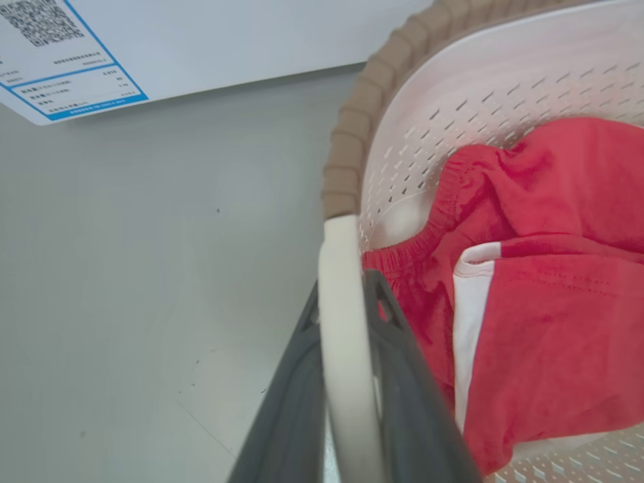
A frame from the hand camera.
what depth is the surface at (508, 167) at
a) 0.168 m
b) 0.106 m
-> a
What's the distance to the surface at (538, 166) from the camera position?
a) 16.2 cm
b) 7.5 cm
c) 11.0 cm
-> a
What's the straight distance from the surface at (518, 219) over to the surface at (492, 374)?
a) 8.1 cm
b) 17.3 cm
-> a
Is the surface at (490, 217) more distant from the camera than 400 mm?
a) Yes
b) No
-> b
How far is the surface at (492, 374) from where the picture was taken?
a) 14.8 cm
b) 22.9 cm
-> a
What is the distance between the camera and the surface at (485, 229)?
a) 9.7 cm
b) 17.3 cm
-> b
